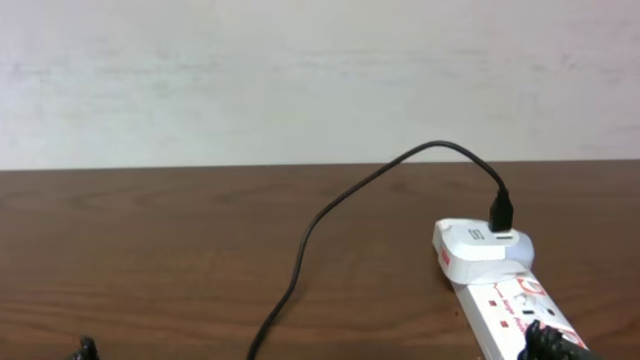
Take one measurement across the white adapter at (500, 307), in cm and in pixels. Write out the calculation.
Actual size ≈ 6.6 cm
Endpoints: (469, 322), (542, 288)
Size in the image = √((542 - 469)² + (322 - 288)²) = 81 px
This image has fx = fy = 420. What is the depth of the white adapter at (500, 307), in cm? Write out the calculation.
Distance from the camera = focal length × actual size / size in the image = 420 × 6.6 / 81 = 34.2 cm
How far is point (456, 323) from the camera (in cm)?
33.4
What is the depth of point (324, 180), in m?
0.572
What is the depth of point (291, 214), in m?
0.497
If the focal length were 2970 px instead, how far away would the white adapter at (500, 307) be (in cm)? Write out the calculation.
Distance from the camera = focal length × actual size / size in the image = 2970 × 6.6 / 81 = 242.0 cm
